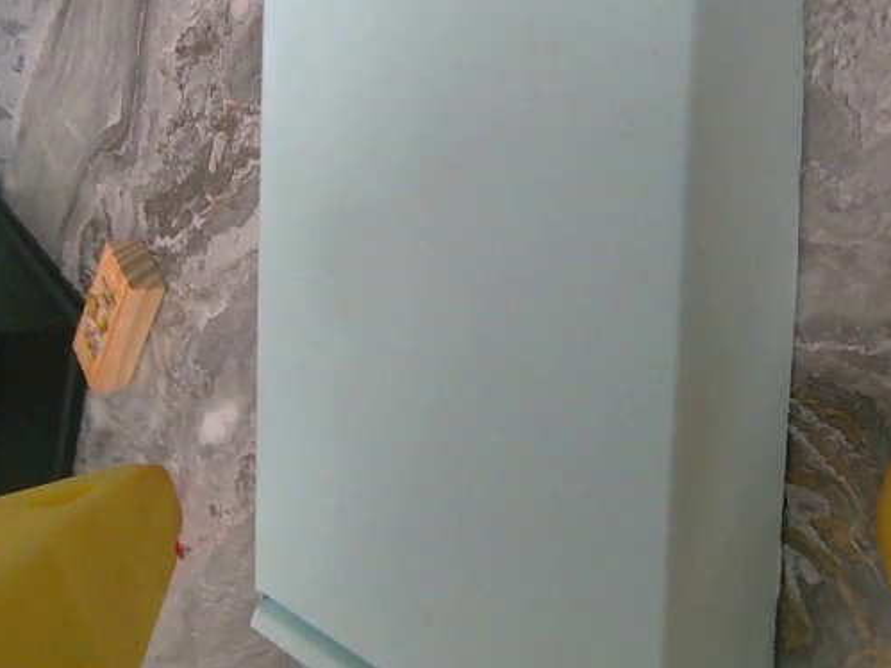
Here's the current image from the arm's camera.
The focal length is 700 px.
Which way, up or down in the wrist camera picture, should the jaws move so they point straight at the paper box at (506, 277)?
Judging by the wrist camera, the tool tip reaches alignment with the paper box by moving up.
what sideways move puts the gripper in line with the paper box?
For the fingers to line up with the paper box, the hand should shift 0.3 centimetres to the left.
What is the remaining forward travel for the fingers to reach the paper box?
Only counting the approach direction, the paper box is forward of the fingertip plane by 2.7 centimetres.
